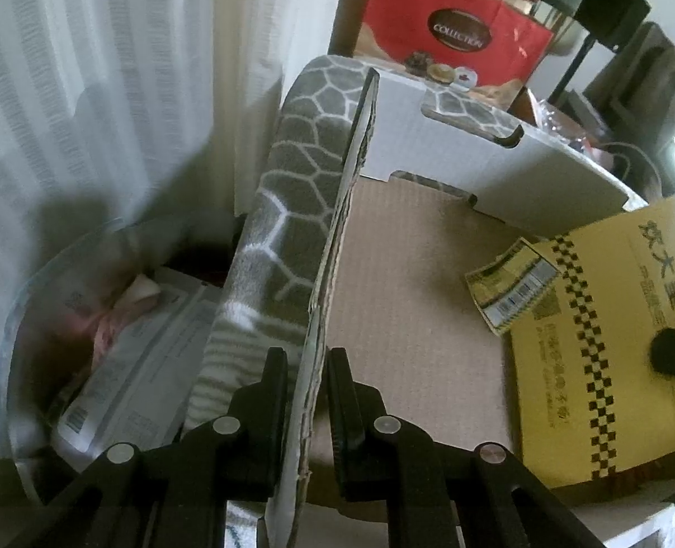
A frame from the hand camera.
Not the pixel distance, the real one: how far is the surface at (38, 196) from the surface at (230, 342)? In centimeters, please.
21.4 centimeters
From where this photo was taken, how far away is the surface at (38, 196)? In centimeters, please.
19.0 centimeters
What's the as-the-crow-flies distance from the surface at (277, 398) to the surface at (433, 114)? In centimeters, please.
13.0 centimeters
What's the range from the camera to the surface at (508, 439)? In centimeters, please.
13.4 centimeters
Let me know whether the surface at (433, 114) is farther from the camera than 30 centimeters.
no
